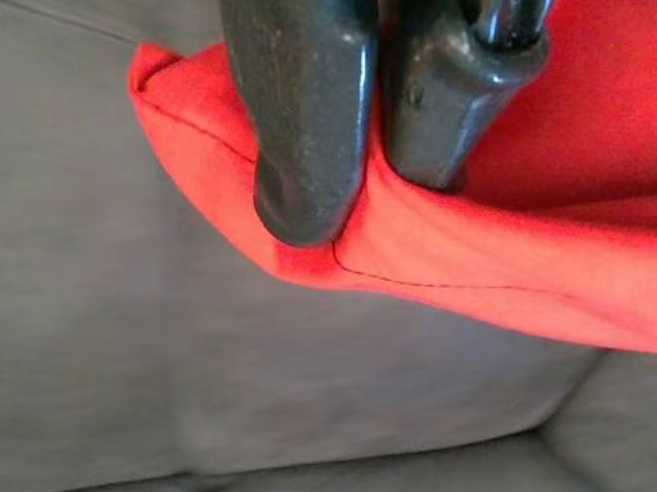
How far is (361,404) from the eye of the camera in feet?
1.858

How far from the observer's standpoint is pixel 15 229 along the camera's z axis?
0.367m

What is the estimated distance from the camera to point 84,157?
356 millimetres

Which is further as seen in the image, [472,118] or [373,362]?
[373,362]

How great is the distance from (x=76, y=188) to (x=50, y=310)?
0.109 m

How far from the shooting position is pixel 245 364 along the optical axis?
0.497m

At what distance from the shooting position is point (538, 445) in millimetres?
792

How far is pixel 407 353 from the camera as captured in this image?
51.2cm

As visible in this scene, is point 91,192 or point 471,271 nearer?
point 471,271

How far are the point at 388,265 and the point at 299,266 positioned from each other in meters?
0.019

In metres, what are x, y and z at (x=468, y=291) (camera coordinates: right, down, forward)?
(0.022, 0.007, 0.084)

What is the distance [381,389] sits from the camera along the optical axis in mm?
551

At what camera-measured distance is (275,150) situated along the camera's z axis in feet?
0.216

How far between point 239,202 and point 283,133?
1.32 inches

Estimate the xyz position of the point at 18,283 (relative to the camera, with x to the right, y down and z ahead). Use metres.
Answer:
(-0.222, 0.027, 0.391)

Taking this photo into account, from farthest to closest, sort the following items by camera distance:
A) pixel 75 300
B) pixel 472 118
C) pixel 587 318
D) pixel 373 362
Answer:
1. pixel 373 362
2. pixel 75 300
3. pixel 587 318
4. pixel 472 118

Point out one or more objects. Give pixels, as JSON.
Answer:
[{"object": "red pillow", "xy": [592, 204]}]

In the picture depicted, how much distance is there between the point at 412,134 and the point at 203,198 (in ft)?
0.156
